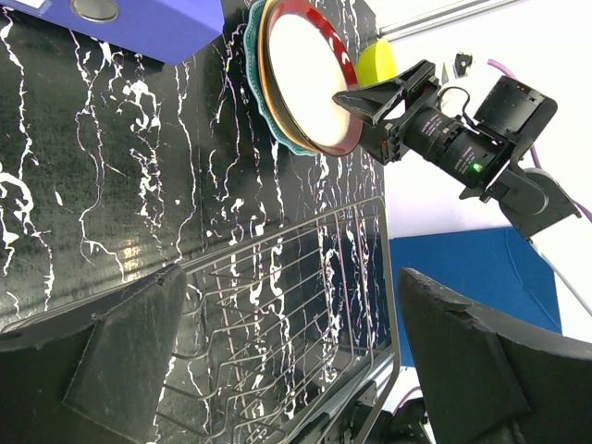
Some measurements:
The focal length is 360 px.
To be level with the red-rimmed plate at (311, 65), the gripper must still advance 38.5 centimeters.
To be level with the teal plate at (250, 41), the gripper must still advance 32.3 centimeters.
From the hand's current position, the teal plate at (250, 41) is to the left.
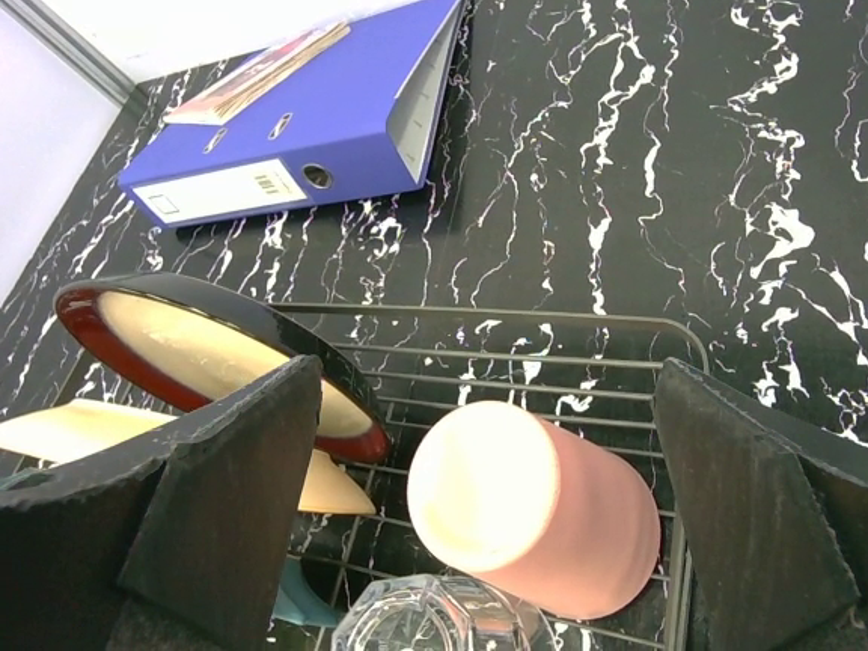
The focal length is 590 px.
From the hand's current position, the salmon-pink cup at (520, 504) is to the right.
